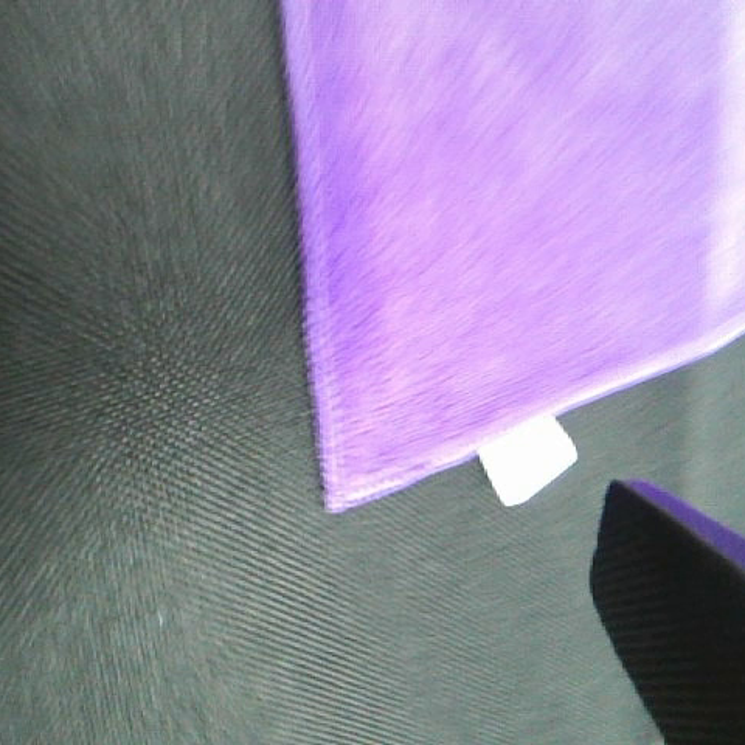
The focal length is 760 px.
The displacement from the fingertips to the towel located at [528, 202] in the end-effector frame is fifty-five millimetres right, thirty-nine millimetres up and seventy-four millimetres forward.
